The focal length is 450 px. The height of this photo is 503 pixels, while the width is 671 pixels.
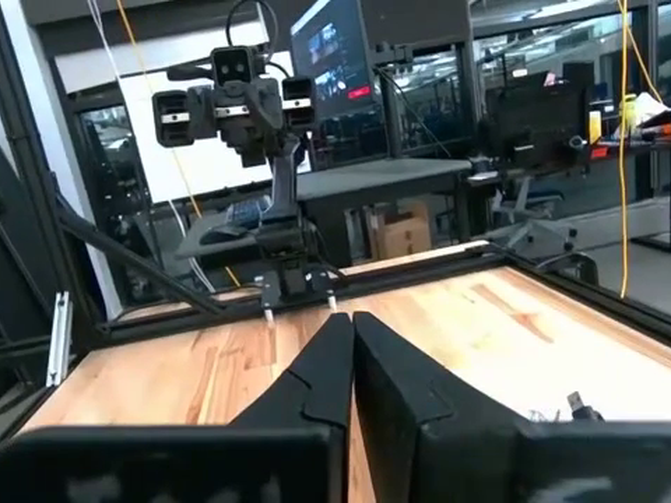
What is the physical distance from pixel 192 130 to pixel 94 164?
132.61 inches

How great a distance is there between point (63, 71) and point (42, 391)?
11.112 feet

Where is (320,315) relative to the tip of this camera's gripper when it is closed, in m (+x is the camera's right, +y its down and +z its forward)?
(-0.028, 0.082, 0.603)

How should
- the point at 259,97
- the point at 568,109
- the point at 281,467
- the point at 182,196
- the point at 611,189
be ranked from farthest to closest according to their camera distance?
the point at 611,189 > the point at 182,196 > the point at 568,109 > the point at 259,97 > the point at 281,467

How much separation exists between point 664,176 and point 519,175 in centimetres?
202.9

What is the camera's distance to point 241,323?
727 mm

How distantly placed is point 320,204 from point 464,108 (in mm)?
2845

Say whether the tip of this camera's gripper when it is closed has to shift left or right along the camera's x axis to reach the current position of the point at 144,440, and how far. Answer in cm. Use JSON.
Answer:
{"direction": "left", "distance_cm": 1.9}

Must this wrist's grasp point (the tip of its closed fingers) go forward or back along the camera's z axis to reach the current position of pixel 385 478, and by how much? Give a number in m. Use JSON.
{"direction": "back", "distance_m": 0.034}

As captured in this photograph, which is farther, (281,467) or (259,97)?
(259,97)

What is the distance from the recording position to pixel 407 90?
11.519ft

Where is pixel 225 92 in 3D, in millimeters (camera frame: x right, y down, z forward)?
(-125, -180, 505)

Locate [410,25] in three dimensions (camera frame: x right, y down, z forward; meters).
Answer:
(0.565, -1.719, 3.445)

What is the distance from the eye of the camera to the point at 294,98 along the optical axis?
1.721 ft

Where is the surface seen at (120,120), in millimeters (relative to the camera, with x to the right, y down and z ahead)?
(-1613, -983, 3286)

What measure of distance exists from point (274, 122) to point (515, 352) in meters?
0.374

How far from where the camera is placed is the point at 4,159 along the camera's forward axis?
2756mm

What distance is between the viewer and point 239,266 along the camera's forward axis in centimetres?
109.8

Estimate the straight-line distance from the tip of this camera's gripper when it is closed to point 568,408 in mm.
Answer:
381

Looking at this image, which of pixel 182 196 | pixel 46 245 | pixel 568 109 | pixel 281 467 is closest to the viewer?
pixel 281 467

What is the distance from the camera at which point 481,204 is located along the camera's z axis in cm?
346.9

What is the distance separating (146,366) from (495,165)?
88.67 inches

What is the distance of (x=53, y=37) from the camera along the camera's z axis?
10.146ft

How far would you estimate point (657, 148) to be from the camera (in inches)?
99.39

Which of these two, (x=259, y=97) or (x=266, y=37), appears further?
(x=266, y=37)

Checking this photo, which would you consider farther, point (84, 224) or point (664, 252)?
point (664, 252)

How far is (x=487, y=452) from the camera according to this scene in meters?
0.042
